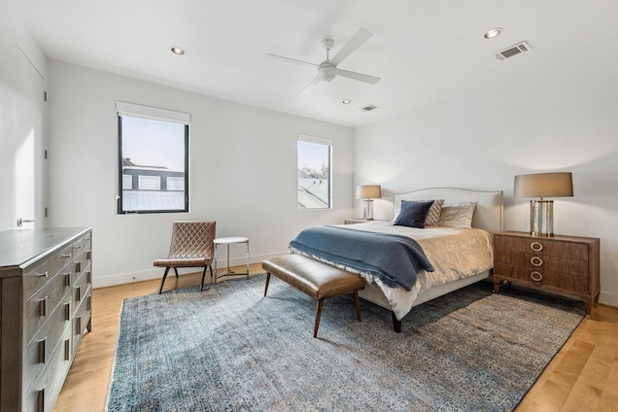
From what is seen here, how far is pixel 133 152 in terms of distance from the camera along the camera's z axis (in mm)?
3547

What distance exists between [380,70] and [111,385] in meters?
3.80

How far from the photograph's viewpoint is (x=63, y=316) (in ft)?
4.76

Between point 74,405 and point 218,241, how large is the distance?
216 cm

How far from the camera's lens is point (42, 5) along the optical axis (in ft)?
7.07

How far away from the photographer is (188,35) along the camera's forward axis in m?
2.53

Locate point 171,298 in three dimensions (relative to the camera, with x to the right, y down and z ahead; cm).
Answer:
(-154, 104, 291)

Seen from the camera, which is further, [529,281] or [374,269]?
[529,281]

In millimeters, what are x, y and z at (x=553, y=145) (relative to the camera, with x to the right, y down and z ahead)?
(2920, -724, 3105)

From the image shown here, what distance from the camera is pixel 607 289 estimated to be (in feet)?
9.06

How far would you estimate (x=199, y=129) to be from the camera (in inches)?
155

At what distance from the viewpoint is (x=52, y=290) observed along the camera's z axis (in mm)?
1285

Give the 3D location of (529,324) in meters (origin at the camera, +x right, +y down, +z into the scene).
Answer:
(1.98, 1.06, 2.33)

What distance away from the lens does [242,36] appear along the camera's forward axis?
2535mm

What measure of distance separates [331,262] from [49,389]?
2.13 metres

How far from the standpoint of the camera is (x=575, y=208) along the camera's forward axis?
2945 mm

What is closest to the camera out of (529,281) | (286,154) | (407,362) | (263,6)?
(407,362)

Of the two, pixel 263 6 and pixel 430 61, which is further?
pixel 430 61

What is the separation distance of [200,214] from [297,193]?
1801mm

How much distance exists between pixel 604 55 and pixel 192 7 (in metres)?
4.11

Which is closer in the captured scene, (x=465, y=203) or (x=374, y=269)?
(x=374, y=269)

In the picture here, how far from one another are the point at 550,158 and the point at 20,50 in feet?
18.3

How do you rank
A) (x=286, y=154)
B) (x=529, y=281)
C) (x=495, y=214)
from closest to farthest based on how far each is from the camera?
1. (x=529, y=281)
2. (x=495, y=214)
3. (x=286, y=154)
